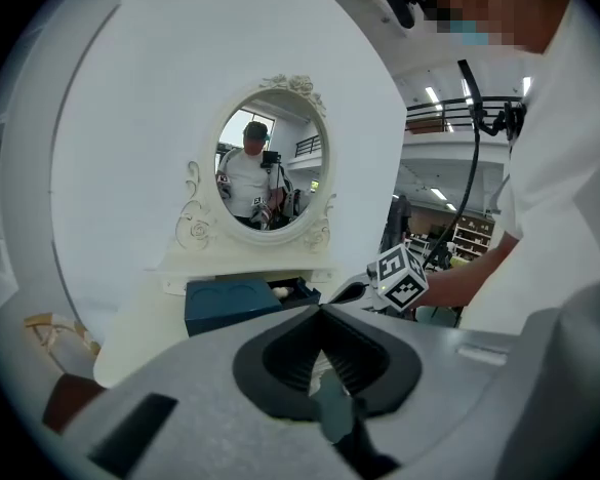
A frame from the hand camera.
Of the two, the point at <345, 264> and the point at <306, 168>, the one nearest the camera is the point at <306, 168>.
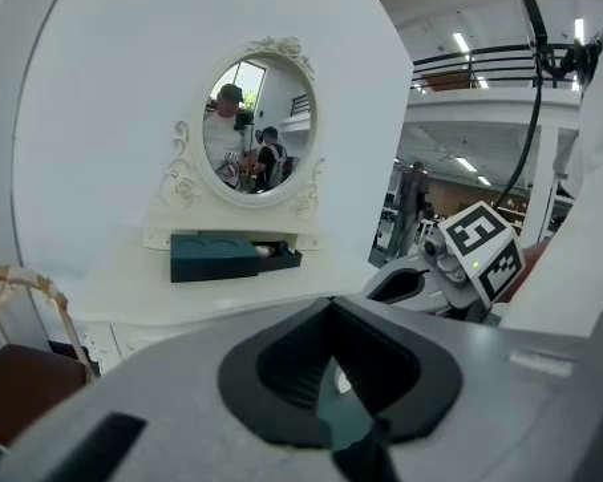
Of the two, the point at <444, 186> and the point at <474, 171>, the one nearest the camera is the point at <474, 171>.
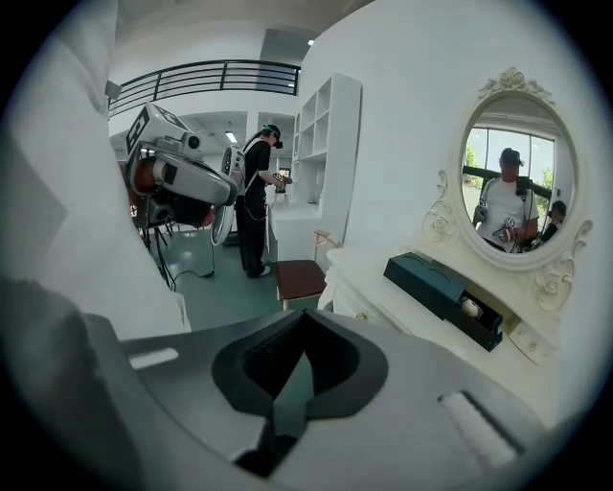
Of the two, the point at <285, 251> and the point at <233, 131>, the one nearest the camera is the point at <285, 251>.
